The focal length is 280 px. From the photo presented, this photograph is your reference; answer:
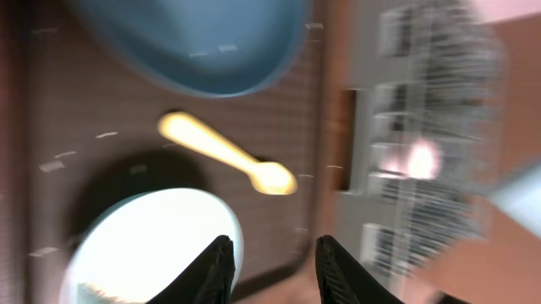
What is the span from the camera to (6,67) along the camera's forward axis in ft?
0.542

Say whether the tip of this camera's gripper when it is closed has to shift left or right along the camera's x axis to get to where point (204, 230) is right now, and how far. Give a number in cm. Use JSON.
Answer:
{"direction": "left", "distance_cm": 6.0}

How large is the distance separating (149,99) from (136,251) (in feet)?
0.409

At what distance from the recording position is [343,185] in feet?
1.342

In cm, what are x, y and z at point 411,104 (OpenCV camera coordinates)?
(17.2, -6.0, 33.9)

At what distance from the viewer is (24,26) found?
169 mm

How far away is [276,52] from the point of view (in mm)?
258

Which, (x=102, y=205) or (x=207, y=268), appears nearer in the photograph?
(x=207, y=268)

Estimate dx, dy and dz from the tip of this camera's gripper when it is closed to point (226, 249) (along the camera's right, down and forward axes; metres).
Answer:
(-0.015, 0.000, 0.001)

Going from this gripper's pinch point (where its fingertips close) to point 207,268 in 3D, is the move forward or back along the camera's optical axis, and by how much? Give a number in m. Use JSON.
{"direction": "back", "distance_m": 0.022}

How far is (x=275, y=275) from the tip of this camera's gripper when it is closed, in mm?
263

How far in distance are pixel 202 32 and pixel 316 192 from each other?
23.8 cm

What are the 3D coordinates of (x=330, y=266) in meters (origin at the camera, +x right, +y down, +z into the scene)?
(0.015, 0.029, 0.070)

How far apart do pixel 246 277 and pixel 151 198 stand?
16.9cm

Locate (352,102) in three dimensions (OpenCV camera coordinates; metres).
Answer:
(0.117, -0.073, 0.402)

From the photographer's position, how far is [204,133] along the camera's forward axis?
0.248m

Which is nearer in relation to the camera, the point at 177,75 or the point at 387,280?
the point at 177,75

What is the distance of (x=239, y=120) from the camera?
11.10 inches

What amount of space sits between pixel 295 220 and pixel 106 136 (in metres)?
0.235

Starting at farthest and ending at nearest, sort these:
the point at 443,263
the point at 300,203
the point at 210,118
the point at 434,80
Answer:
the point at 443,263, the point at 434,80, the point at 300,203, the point at 210,118

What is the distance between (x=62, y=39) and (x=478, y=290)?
104.8 cm

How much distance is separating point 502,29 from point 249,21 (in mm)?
822

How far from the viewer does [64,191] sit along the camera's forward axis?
0.189m

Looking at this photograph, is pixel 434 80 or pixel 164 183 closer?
pixel 164 183

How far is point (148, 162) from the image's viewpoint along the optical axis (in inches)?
8.85

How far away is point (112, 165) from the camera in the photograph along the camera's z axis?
0.681 feet

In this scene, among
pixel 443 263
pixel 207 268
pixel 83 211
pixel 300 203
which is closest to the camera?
pixel 207 268
